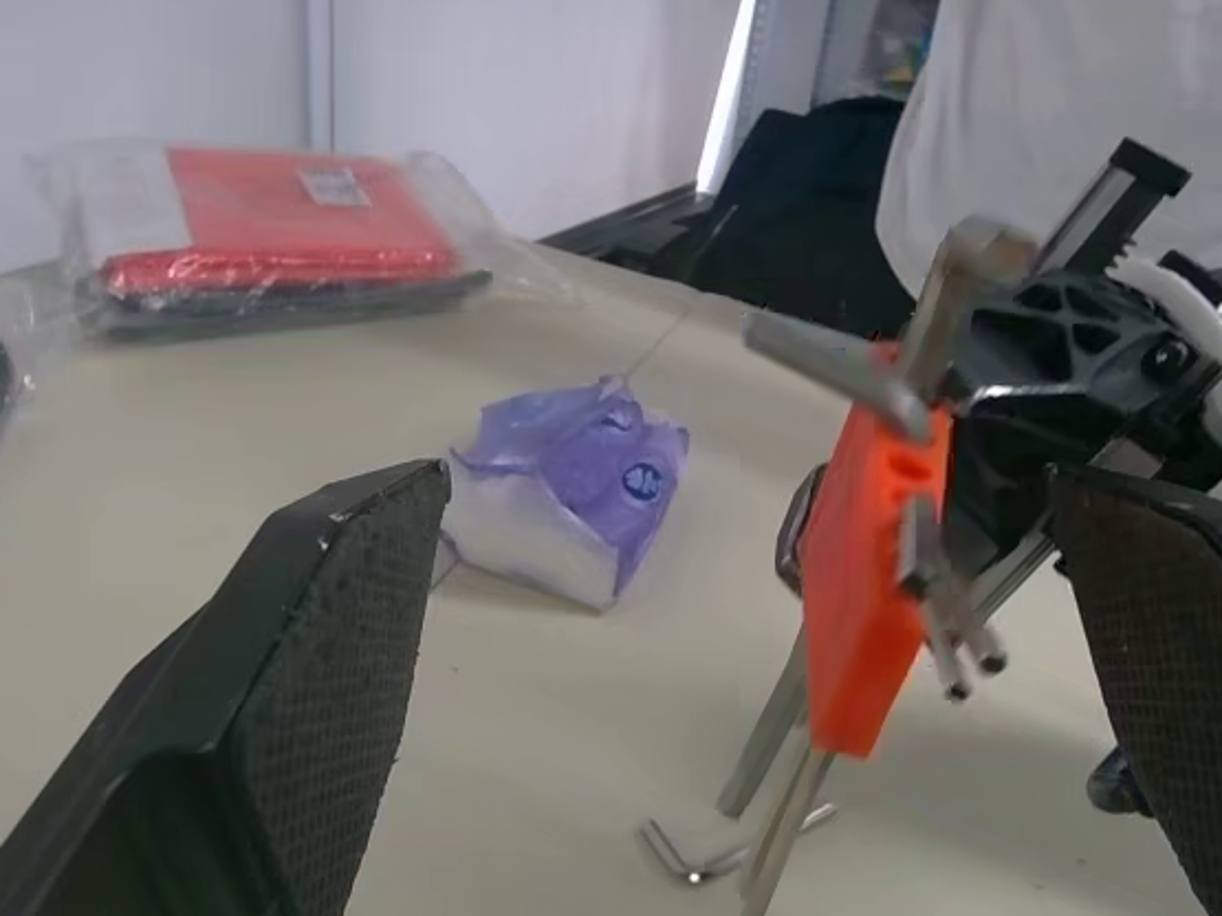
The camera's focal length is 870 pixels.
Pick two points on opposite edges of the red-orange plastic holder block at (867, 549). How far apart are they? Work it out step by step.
Physical span ≈ 3.8 cm
Opposite edges: (839, 751), (884, 429)
Apparent span = sqrt((884 - 839)^2 + (751 - 429)^2) = 325 px
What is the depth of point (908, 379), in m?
0.110
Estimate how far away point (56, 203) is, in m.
0.521
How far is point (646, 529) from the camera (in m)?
0.397
